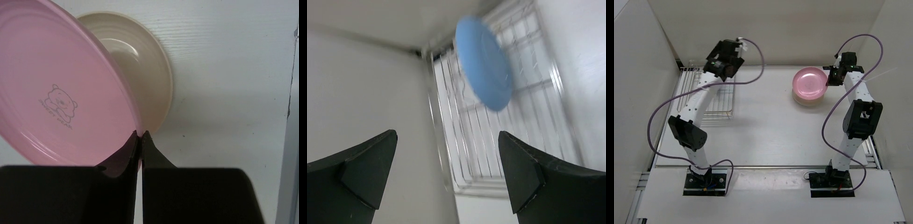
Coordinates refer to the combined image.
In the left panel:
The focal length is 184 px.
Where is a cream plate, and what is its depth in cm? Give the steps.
Position in the image: (135, 60)
Opposite edges: (108, 12), (167, 113)
Apparent size = √((167 - 108)² + (113 - 12)²) = 117 px
Actual size ≈ 16.8 cm
Distance from the camera = focal length · actual size / apparent size = 184 · 16.8 / 117 = 26.4 cm
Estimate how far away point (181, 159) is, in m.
0.296
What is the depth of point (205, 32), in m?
0.246
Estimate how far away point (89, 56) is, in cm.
13.5
